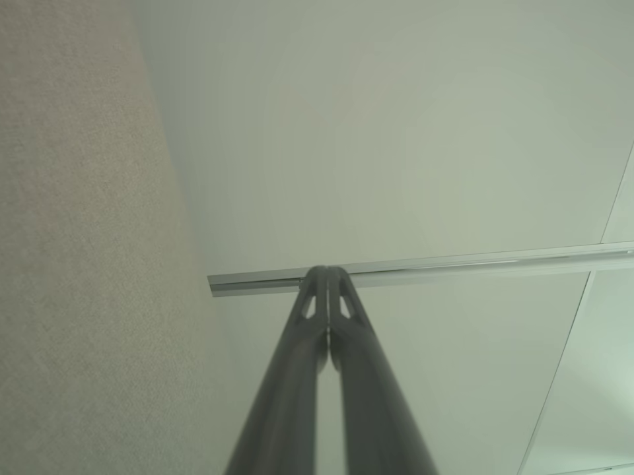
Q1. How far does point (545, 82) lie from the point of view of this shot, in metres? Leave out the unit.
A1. 0.531

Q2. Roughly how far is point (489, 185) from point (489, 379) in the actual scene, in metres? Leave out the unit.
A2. 0.543

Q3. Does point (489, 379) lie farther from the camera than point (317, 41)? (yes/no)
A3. yes

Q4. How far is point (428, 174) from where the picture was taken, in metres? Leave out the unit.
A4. 0.609

